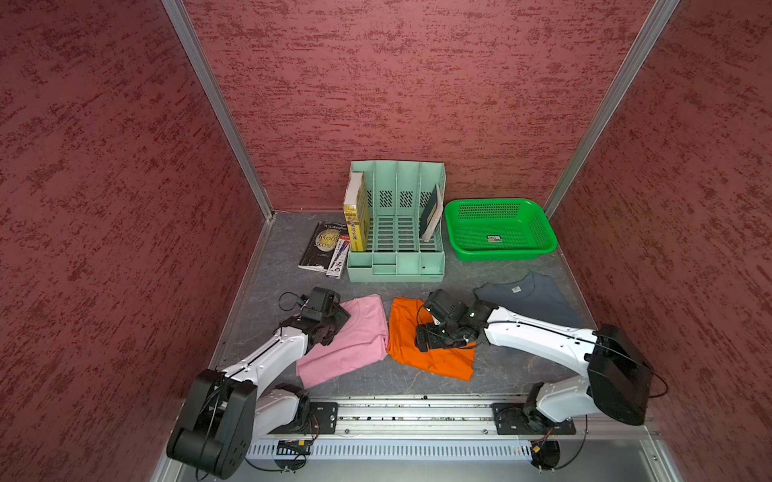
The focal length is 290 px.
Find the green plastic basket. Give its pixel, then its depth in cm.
(479, 230), 117.1 cm
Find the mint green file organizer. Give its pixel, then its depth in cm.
(406, 217), 120.5 cm
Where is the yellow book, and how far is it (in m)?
(358, 215), 0.910 m
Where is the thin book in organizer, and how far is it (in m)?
(432, 216), 1.029 m
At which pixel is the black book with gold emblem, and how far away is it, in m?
(317, 254), 1.068 m
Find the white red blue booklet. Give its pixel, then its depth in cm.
(339, 255), 104.8 cm
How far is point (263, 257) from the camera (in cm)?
111.4
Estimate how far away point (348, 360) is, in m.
0.838
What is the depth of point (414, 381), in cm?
81.7
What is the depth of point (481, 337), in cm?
58.3
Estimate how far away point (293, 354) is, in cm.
57.6
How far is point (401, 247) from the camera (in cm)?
111.5
